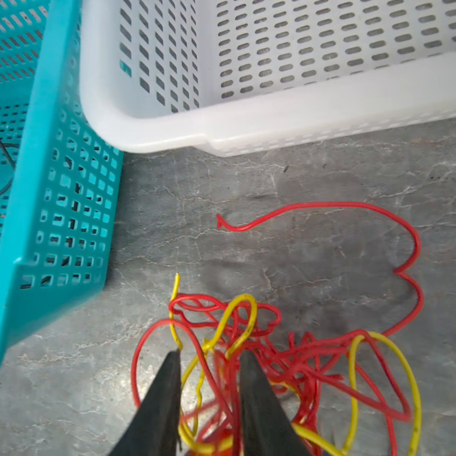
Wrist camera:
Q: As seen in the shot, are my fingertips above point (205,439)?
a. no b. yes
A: b
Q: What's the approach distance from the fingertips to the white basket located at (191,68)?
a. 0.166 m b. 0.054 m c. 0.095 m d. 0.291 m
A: a
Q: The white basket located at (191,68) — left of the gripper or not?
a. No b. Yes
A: b
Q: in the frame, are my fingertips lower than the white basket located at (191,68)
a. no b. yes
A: b
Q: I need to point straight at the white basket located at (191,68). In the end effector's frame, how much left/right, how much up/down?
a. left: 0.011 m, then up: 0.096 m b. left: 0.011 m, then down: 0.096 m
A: a
